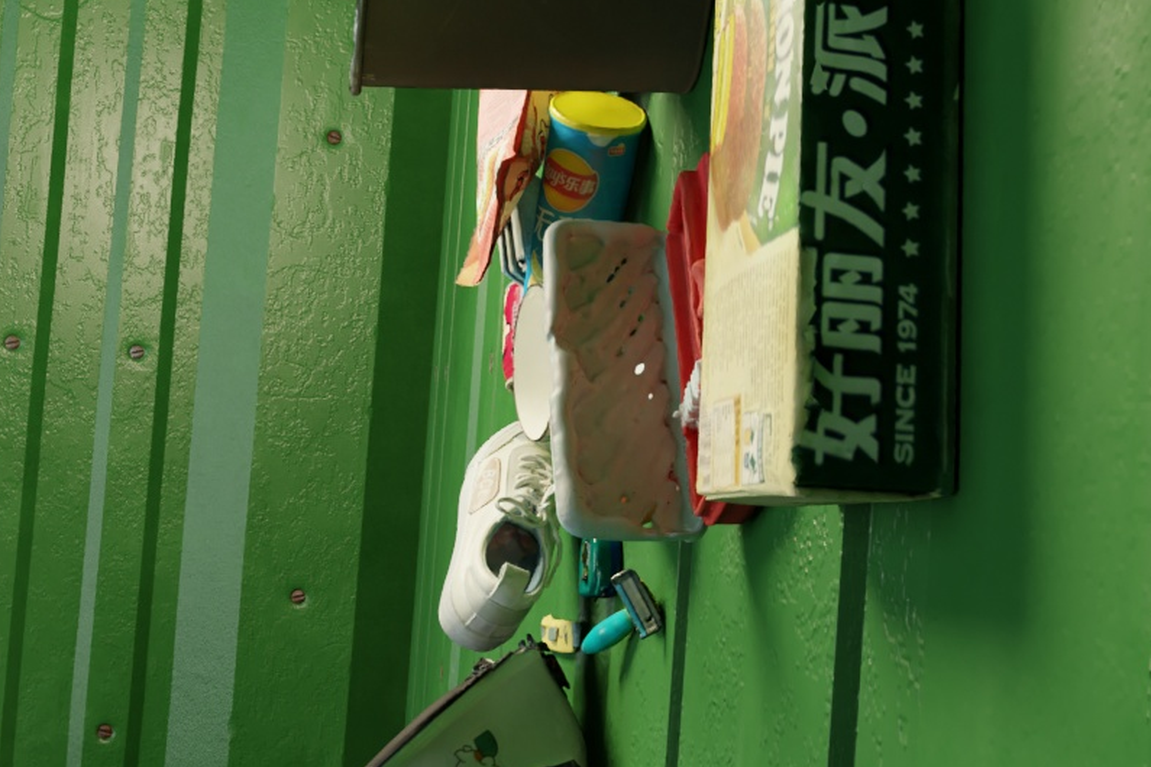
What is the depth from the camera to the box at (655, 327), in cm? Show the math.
Opposite edges: (614, 221), (658, 540)
Actual size parallel to the image plane: about 16.7 cm
Apparent size = sqrt((658 - 614)^2 + (540 - 221)^2) = 322 px
Focal length: about 1330 px
Depth = focal length * actual size / apparent size = 1330 * 16.7 / 322 = 69.0 cm
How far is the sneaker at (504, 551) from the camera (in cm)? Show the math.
Opposite edges: (520, 422), (476, 652)
Actual size parallel to the image plane: about 18.9 cm
Apparent size = sqrt((520 - 476)^2 + (652 - 422)^2) = 234 px
Depth = focal length * actual size / apparent size = 1330 * 18.9 / 234 = 107.4 cm
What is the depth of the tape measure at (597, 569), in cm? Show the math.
Opposite edges: (593, 539), (593, 599)
Actual size parallel to the image plane: about 4.4 cm
Apparent size = 599 - 539 = 60 px
Depth = focal length * actual size / apparent size = 1330 * 4.4 / 60 = 97.5 cm
